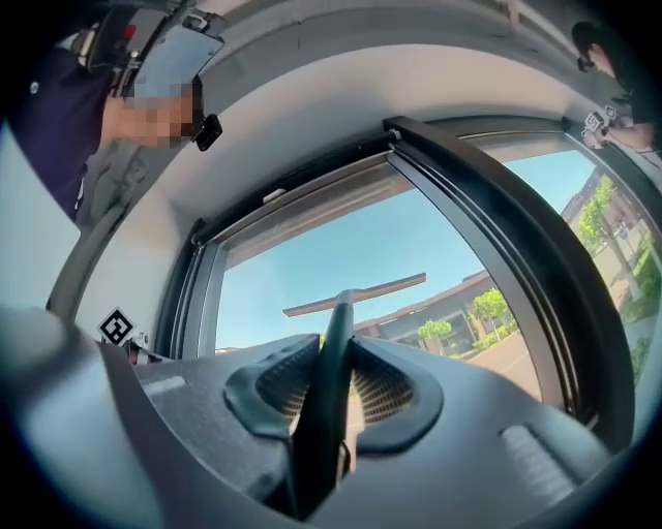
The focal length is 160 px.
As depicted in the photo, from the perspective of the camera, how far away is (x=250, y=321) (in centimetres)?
40.5

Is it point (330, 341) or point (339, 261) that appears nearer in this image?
point (330, 341)

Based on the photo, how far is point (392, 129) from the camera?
360 mm

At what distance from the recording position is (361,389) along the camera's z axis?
0.269 feet

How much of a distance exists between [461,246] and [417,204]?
0.156 metres

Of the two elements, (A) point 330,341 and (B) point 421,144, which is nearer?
(A) point 330,341

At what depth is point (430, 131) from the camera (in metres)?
0.286

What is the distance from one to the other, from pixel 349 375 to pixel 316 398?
0.085 feet

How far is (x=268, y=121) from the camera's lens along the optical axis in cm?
35.8

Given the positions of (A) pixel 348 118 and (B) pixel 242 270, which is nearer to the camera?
(A) pixel 348 118

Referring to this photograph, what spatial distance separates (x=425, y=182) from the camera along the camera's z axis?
0.307 meters

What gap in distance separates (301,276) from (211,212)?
0.527 meters

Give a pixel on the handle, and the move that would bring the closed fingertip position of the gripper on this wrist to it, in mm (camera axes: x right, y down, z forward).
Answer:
[327, 382], offset (3, 15, -30)

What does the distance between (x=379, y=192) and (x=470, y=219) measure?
27.1 centimetres

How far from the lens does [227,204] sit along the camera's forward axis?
549mm

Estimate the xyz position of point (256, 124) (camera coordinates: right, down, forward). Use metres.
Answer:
(-0.235, -0.420, 0.356)

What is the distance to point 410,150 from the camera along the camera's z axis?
0.323 metres

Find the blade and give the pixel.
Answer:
(357, 296)

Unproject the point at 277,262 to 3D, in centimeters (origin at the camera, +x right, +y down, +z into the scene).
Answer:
(-17.3, 0.1, 47.0)
